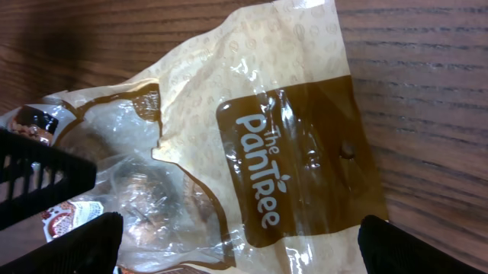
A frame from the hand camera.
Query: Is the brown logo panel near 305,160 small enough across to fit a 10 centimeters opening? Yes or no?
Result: yes
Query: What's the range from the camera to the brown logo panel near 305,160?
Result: 12.2 centimeters
